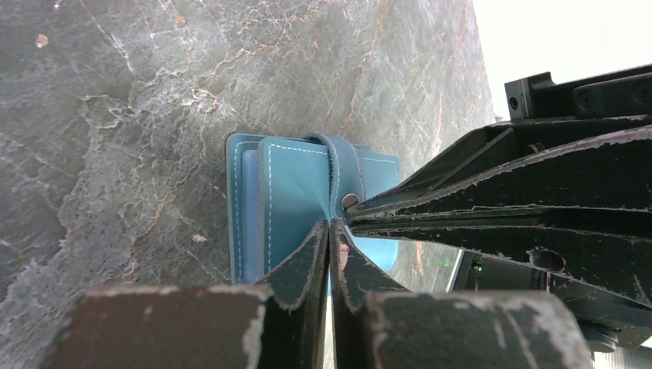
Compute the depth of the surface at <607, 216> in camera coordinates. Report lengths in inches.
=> 3.7 in
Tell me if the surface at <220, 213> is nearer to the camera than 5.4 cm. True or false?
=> false
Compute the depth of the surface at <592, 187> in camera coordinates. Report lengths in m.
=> 0.090 m
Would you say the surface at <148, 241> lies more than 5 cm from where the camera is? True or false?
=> true
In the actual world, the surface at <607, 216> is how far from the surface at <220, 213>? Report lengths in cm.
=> 12.9 cm
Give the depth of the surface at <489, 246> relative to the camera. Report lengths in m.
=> 0.117 m
